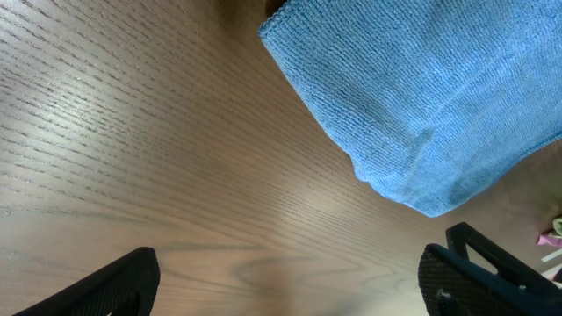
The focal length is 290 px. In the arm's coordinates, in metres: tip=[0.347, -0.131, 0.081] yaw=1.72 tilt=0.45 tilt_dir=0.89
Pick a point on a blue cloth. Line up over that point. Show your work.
Blue cloth: at (424, 77)
Going straight down, the gripper lands at: (231, 107)
Offset right in the image ≈ 0.117 m
Offset up in the image ≈ 0.005 m
Image right, in the arm's axes = (cos(yaw), sin(yaw)) = (cos(1.72), sin(1.72)) = (-0.149, 0.989)
Image up, in the arm's axes = (-sin(yaw), cos(yaw)) = (-0.989, -0.149)
Move = offset right × image right + offset up × image up = 0.117 × (-0.149, 0.989) + 0.005 × (-0.989, -0.149) = (-0.022, 0.115) m
Goal = tip + move = (0.347, -0.131) + (-0.022, 0.115) = (0.325, -0.016) m
Distance to move = √((-0.022)² + 0.115²) = 0.117 m
Lined up to begin with (within 0.02 m)? 0.117 ≥ 0.02, so no
